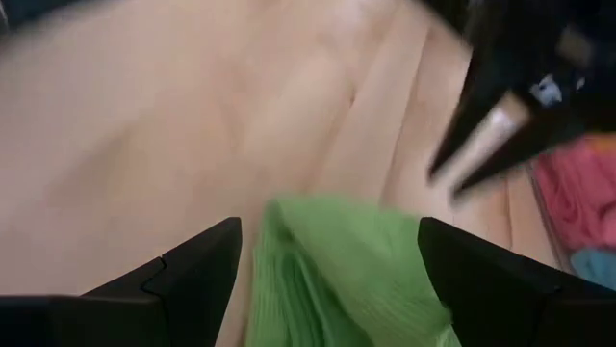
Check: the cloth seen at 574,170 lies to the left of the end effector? no
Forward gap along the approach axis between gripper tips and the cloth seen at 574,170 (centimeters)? approximately 17.8 cm
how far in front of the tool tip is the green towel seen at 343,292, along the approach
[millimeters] approximately 28 mm
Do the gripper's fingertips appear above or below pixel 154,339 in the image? above
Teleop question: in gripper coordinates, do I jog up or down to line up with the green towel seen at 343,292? down
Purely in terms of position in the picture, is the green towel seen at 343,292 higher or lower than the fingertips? lower
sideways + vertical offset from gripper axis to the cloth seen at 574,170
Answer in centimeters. 23.9 cm right / 4.2 cm down
